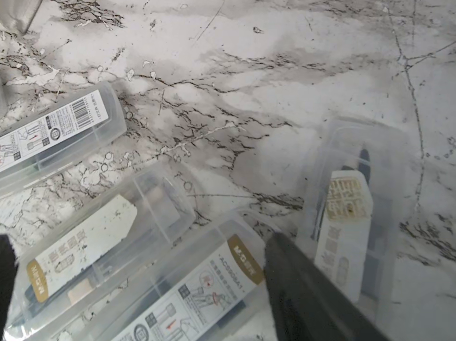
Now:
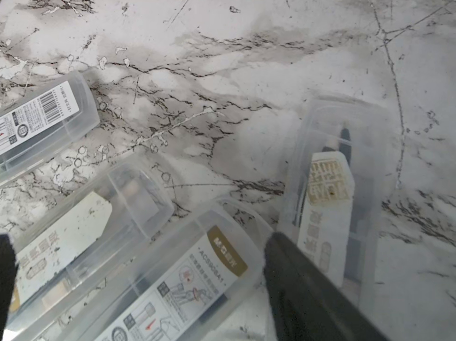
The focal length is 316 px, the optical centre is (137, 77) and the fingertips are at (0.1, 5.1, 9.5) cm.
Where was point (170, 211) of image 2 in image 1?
[192, 219]
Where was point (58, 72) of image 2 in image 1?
[88, 81]
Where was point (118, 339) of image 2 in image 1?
[139, 336]
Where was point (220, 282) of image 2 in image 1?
[239, 288]
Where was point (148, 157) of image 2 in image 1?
[172, 166]
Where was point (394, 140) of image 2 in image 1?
[414, 164]
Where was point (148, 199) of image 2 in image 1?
[170, 206]
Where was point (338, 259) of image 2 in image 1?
[355, 275]
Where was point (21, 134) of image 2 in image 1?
[53, 137]
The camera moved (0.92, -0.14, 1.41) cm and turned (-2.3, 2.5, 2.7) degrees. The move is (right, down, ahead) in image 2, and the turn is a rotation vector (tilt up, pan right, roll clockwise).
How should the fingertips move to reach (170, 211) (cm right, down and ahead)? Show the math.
Match in image 1: (192, 219)
Lens distortion: small, but non-square pixels can throw off triangulation
Estimated depth ~ 19.0 cm
Right of the camera ~ 2.0 cm
Down from the camera ~ 7.6 cm
From the fingertips = (right, down, depth) - fingertips = (2.0, 7.6, 19.0) - (0.1, 5.1, 9.5) = (1.9, 2.5, 9.5) cm
Would the fingertips close on that exact spot? no
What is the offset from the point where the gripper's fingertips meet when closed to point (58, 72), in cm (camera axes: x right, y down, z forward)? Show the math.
Match in image 1: (88, 81)
Lens distortion: small
Without the rotation = (88, 81) rotated by (2.3, -2.5, -2.7) degrees = (74, 71)
Shift in x = 74 - 58 = 16 px
Pixels from centre = 74 - 137 = -63 px
Depth = (focal length * move right - pixels from centre * move ahead) / shift = (316 * 0.92 - (-63) * 1.41) / 16 = (290.72 - (-88.83)) / 16 = 379.55 / 16 = 23.7 cm
Right of the camera = (x - centre x) * depth / focal length = (58 - 137) * 23.7 / 316 = -5.9 cm
Down from the camera = (y - centre y) * depth / focal length = (72 - 77) * 23.7 / 316 = -0.4 cm
From the fingertips = (right, down, depth) - fingertips = (-5.9, -0.4, 23.7) - (0.1, 5.1, 9.5) = (-6.0, -5.5, 14.2) cm
Would the fingertips close on that exact spot? no
